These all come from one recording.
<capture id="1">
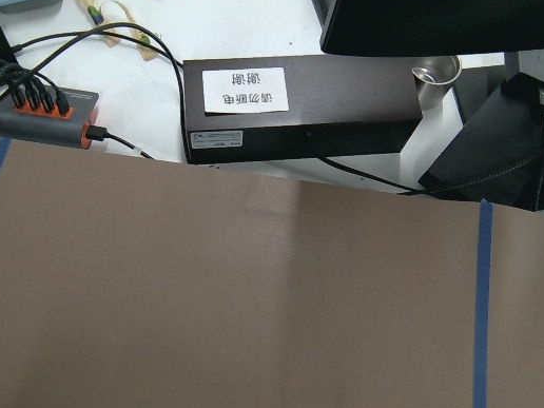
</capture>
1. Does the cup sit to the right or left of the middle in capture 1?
right
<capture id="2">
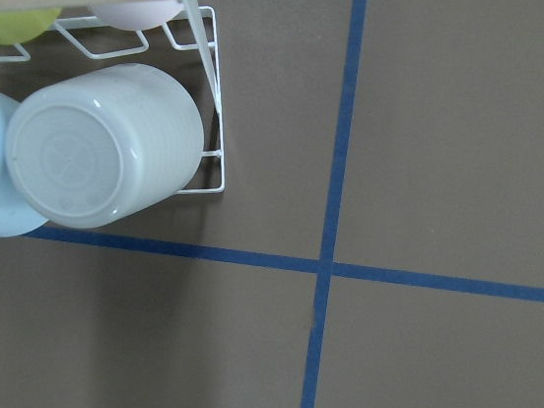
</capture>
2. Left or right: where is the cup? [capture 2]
left
